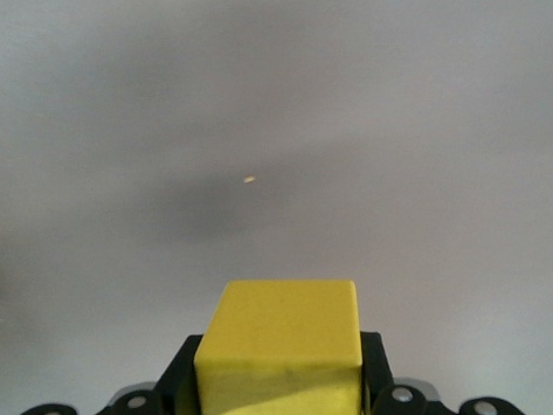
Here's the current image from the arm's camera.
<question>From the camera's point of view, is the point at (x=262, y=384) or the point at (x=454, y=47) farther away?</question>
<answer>the point at (x=454, y=47)</answer>
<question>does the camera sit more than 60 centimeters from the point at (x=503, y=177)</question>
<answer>no</answer>
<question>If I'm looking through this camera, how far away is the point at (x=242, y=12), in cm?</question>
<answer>31.4 centimeters</answer>
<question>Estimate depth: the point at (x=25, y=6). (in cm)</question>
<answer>32.8 centimeters</answer>
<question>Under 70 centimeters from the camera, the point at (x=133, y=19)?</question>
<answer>yes</answer>
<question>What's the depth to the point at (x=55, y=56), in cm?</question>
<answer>34.4 centimeters</answer>
